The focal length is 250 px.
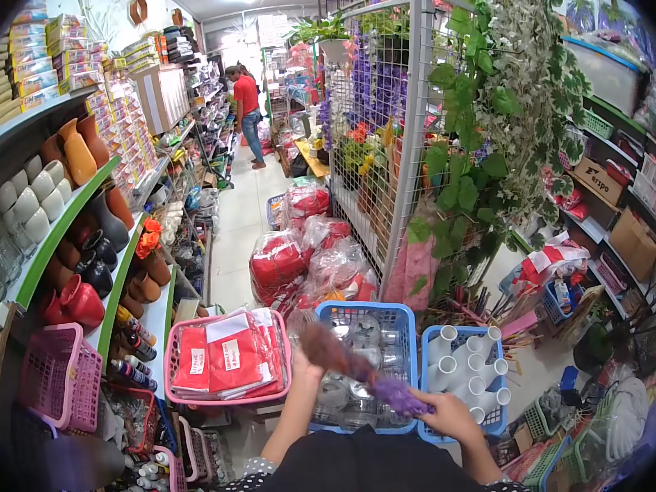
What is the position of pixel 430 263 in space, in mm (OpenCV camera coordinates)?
(354, 62, 819)

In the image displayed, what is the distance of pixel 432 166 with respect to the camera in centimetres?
62.0

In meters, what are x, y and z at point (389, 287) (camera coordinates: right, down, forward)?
(0.257, 0.176, 1.027)

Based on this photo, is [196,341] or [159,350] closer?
[196,341]

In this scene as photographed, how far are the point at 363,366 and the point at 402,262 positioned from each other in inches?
21.79

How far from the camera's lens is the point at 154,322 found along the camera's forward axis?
1013 millimetres

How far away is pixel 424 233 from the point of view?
2.472 feet

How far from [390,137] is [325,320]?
63.2cm

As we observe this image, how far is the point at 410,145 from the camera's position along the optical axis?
2.056 feet

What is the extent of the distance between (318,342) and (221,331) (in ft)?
1.528

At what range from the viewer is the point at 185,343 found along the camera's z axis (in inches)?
29.96

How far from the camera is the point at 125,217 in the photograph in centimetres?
90.4

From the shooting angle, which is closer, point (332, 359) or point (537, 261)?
point (332, 359)

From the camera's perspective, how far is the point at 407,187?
0.734 meters

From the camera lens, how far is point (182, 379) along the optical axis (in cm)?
65.1

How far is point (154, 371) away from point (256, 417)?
647 millimetres

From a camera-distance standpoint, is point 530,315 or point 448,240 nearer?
point 448,240

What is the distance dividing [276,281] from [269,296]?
0.450 ft

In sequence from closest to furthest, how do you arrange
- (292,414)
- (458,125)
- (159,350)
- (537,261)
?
(292,414) < (458,125) < (159,350) < (537,261)

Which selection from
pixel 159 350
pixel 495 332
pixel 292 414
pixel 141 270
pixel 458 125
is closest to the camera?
pixel 292 414

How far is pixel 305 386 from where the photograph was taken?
419mm

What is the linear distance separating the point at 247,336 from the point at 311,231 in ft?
2.385

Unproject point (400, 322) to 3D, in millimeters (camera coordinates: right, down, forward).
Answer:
(239, 253, 776)
